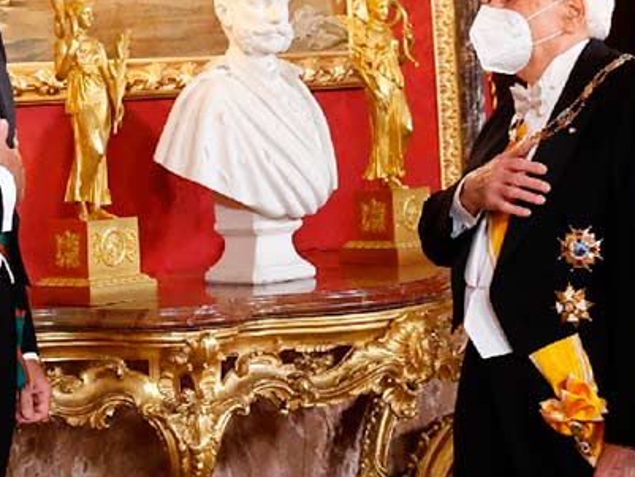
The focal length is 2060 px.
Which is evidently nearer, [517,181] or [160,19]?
[517,181]

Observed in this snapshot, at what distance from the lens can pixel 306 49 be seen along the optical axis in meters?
6.00

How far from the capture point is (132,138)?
5569mm

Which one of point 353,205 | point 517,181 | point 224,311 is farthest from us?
point 353,205

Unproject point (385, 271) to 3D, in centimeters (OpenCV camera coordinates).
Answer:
(18, 9, 554)

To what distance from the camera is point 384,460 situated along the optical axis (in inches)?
230

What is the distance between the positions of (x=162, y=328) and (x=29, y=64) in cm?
93

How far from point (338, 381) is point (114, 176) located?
915mm

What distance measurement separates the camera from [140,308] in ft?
15.6

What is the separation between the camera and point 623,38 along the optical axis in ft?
27.7

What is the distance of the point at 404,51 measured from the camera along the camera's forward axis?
6065 mm

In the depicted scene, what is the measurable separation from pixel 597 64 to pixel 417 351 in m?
1.67

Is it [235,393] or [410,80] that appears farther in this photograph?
[410,80]

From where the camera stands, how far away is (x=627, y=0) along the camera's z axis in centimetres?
839

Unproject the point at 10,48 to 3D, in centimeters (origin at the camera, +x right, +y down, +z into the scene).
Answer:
(-78, -48, 521)

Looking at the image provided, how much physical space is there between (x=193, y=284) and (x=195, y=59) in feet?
2.26

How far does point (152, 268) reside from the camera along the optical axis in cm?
566

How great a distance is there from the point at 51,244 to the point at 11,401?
1549 millimetres

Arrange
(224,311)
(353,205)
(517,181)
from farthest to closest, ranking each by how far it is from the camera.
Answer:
(353,205) → (224,311) → (517,181)

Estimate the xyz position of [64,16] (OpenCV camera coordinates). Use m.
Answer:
(-0.62, -0.54, 4.98)

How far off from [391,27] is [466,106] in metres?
0.56

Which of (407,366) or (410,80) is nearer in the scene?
(407,366)

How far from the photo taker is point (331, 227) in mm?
6140
